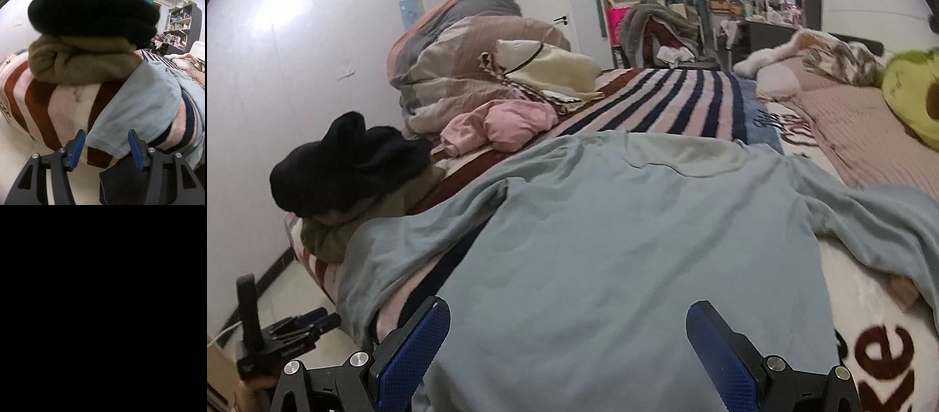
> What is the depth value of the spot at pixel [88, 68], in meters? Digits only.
0.146
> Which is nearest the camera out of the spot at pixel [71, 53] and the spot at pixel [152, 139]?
spot at pixel [152, 139]
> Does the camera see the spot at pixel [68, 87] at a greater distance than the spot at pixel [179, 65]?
No
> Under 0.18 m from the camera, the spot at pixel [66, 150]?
Yes
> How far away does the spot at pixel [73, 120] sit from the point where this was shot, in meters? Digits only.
0.147
